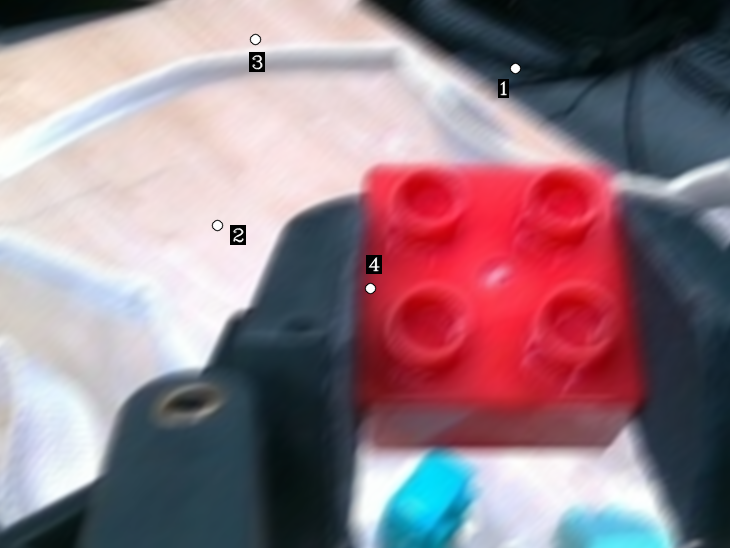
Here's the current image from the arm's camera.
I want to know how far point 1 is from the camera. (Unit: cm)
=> 174.5 cm
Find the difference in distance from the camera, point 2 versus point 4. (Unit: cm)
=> 32.8 cm
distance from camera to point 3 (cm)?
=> 55.4 cm
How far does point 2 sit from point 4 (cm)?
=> 33.8 cm
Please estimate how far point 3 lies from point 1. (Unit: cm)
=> 129.3 cm
